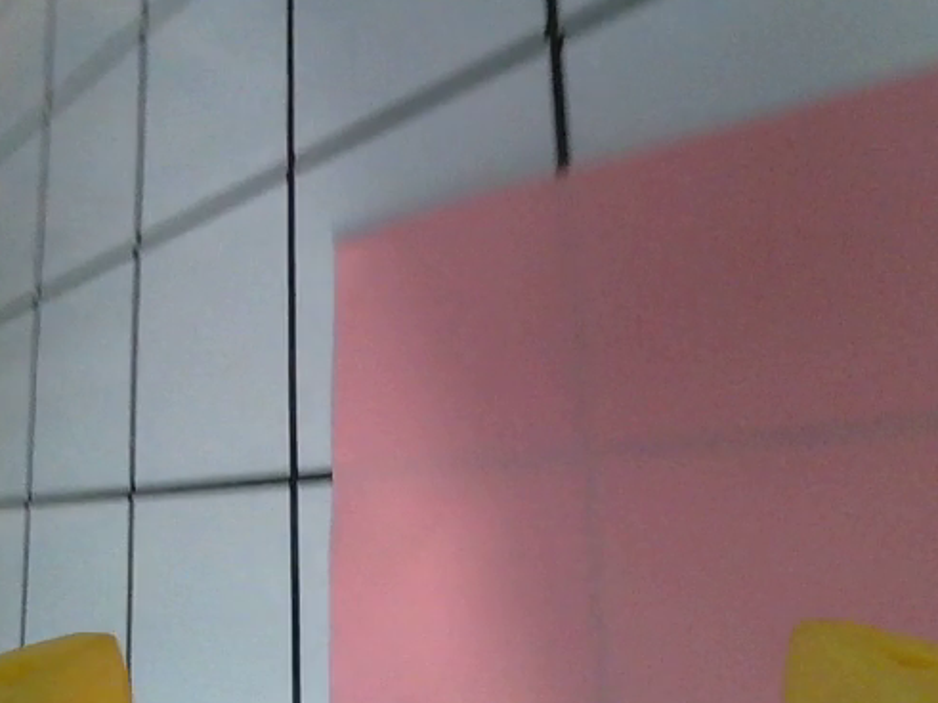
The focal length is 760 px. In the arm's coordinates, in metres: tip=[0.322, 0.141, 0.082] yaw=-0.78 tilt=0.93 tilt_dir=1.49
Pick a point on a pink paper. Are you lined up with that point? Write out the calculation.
Pink paper: at (703, 394)
Going straight down, the gripper lands at: (691, 617)
Gap right in the picture ≈ 0.007 m
Gap up in the picture ≈ 0.043 m
Picture right, in the arm's axes = (cos(yaw), sin(yaw)) = (cos(-0.78), sin(-0.78)) = (0.711, -0.703)
Picture up, in the arm's axes = (-sin(yaw), cos(yaw)) = (0.703, 0.711)
Move = gap right × picture right + gap up × picture up = 0.007 × (0.711, -0.703) + 0.043 × (0.703, 0.711) = (0.035, 0.026) m
New position = tip + move = (0.322, 0.141) + (0.035, 0.026) = (0.357, 0.167) m
Distance to move = √(0.035² + 0.026²) = 0.044 m
Lined up (within 0.02 m)? 0.044 ≥ 0.02, so no
